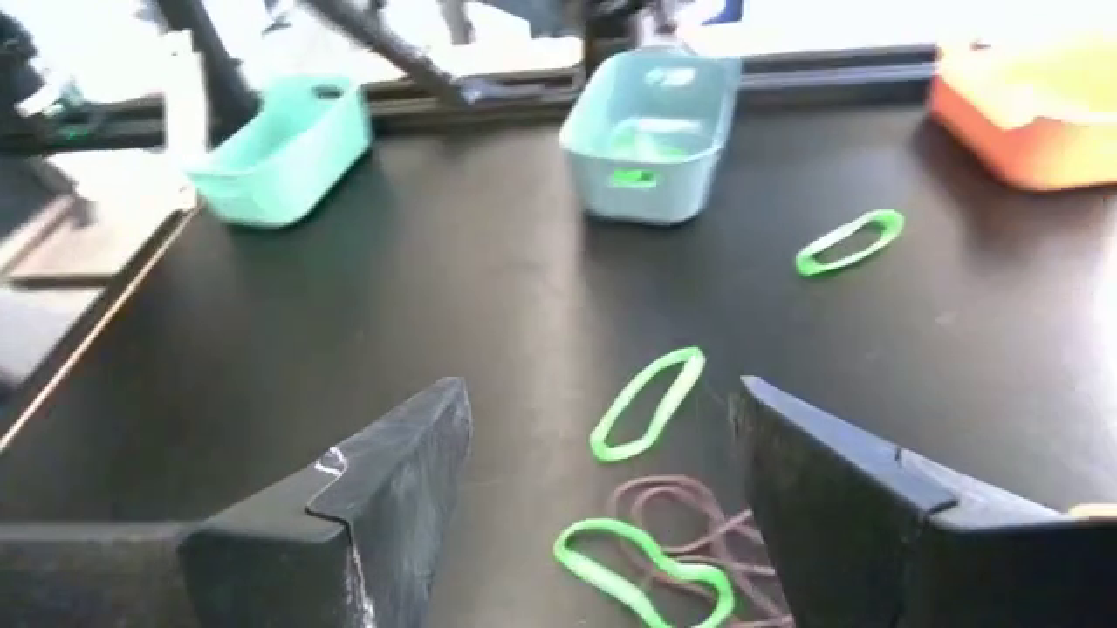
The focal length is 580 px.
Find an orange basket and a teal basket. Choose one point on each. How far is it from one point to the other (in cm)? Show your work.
Orange basket: at (990, 96), depth ~ 39.0 cm
Teal basket: at (273, 168), depth ~ 41.5 cm
Difference in the image plane ~ 50.8 cm
Depth difference = 41.5 - 39.0 = 2.5 cm
Distance = sqrt(difference in the image plane**2 + depth difference**2) = sqrt(50.8**2 + 2.5**2) = 50.9 cm
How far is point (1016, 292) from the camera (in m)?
0.330
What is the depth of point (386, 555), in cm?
6.8
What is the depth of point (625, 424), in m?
0.295
